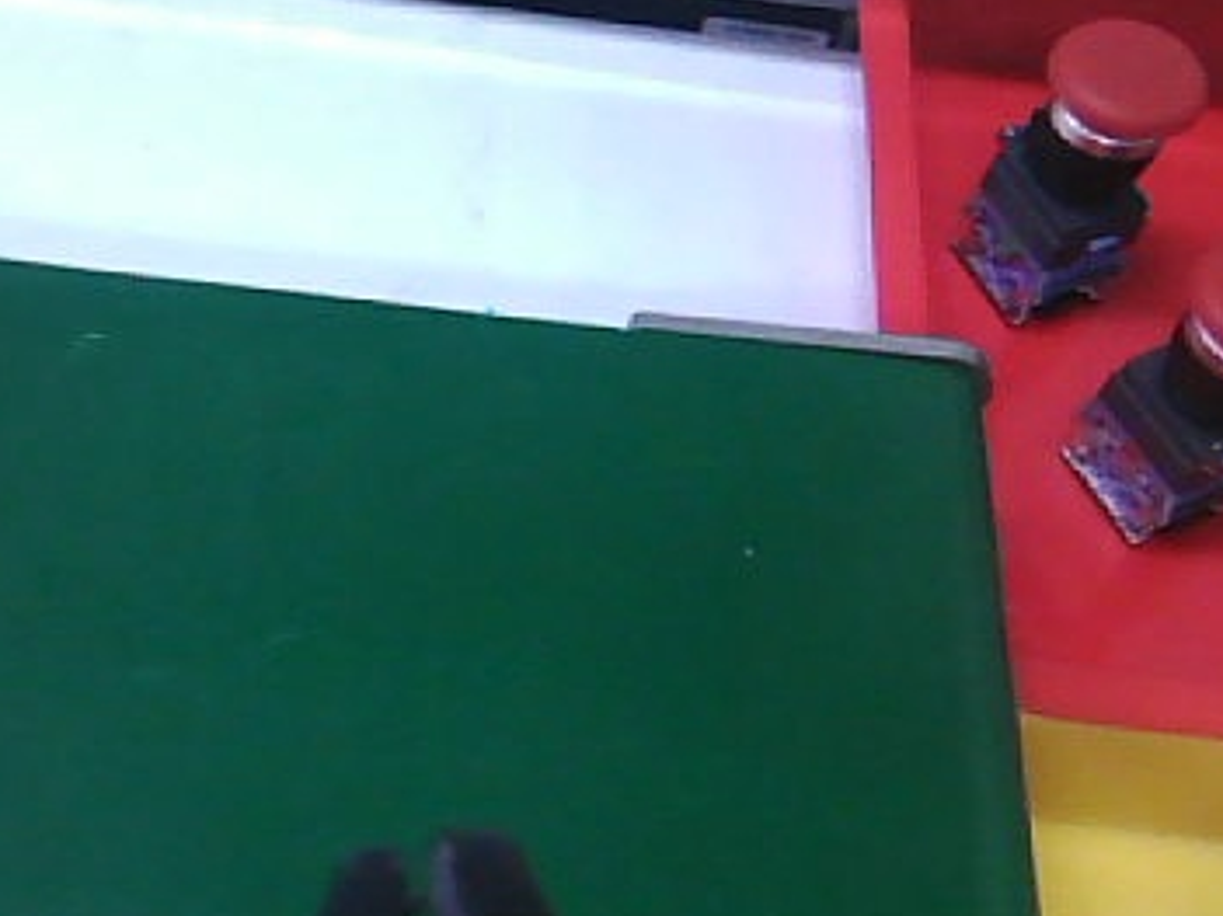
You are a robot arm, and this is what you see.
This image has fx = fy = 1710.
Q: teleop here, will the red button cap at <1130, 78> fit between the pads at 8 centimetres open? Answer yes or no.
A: yes
